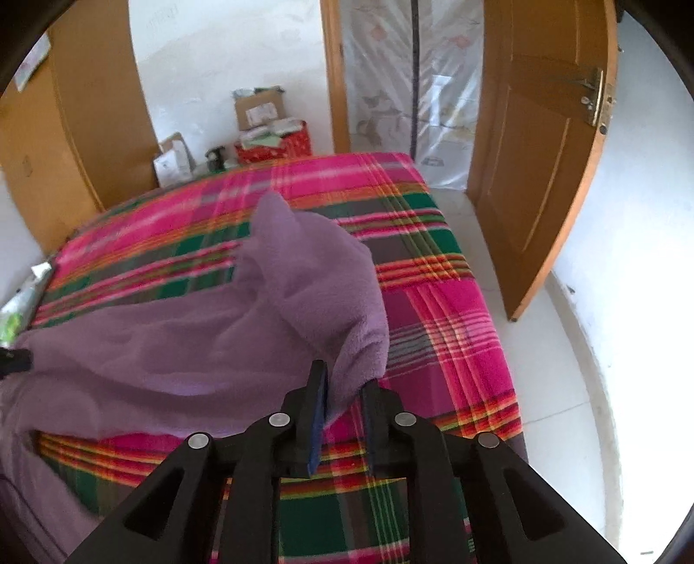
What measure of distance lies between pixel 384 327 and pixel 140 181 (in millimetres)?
1453

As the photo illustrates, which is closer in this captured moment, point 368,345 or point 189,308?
point 368,345

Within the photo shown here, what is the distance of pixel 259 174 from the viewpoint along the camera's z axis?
37.7 centimetres

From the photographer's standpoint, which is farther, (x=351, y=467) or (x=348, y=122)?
(x=348, y=122)

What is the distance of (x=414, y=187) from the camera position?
0.320m

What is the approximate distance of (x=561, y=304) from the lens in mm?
964

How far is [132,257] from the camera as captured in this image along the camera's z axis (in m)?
0.278

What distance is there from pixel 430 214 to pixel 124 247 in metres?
0.430

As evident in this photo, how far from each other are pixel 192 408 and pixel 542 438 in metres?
1.074

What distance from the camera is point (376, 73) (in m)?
1.072

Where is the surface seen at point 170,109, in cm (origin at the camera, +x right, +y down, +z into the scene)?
(-91.0, -97.5, 89.9)

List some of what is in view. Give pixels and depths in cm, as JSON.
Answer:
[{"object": "wooden door", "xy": [542, 174], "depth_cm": 67.7}]

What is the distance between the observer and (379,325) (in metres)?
0.126

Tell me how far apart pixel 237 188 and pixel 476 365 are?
0.382 metres

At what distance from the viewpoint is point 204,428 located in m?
0.141

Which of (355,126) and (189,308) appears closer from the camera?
(189,308)

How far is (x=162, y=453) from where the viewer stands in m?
0.131

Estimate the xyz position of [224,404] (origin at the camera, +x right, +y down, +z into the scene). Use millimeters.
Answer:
(-78, 69, 151)
